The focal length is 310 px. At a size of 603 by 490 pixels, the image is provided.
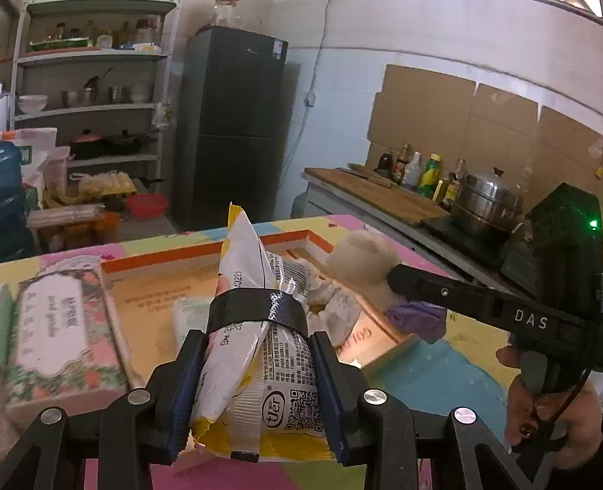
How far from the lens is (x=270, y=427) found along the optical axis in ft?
0.282

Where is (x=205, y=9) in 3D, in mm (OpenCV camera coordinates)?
(-642, -1804, 1714)

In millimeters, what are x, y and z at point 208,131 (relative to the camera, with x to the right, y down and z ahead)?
(-563, -714, 1748)

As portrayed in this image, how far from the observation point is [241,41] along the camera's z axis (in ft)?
5.083

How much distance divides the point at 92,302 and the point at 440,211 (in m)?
1.291

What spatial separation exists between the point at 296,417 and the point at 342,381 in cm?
2.1

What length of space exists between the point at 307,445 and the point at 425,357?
25.9 cm

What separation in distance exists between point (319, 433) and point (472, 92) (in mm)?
1569

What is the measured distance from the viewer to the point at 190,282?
0.329 metres

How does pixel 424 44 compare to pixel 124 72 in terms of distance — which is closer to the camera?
pixel 424 44

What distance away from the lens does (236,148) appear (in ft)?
6.337

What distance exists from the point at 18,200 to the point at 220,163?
1.393m

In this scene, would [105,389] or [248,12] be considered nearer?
[105,389]

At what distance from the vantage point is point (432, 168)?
135.4 cm

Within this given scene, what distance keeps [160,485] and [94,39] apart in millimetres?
2285

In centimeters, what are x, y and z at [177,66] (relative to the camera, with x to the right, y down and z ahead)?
(-85.2, -132.1, 181.4)

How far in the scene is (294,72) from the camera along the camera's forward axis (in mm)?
2014

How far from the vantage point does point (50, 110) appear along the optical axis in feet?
4.120

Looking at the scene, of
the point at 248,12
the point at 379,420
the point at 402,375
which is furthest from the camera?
the point at 248,12

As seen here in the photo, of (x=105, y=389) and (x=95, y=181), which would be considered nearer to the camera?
(x=105, y=389)

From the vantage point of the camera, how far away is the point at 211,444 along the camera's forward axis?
0.079 metres

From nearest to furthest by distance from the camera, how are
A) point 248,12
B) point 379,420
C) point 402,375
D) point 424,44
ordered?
point 379,420
point 402,375
point 424,44
point 248,12

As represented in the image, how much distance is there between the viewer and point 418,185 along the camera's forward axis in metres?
1.450
